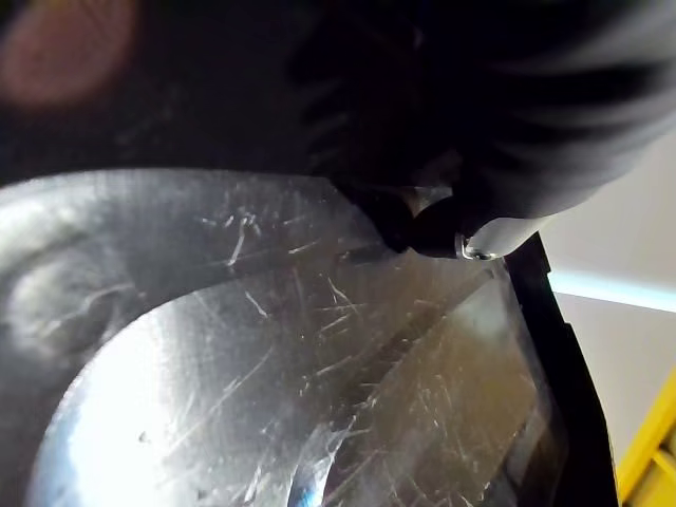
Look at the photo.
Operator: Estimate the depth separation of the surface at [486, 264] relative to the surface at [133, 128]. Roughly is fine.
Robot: Depth difference is 91 mm.
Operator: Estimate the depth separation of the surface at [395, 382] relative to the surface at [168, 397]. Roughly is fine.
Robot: Depth difference is 38 mm.
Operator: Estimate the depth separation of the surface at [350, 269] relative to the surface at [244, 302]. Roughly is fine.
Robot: Depth difference is 21 mm.
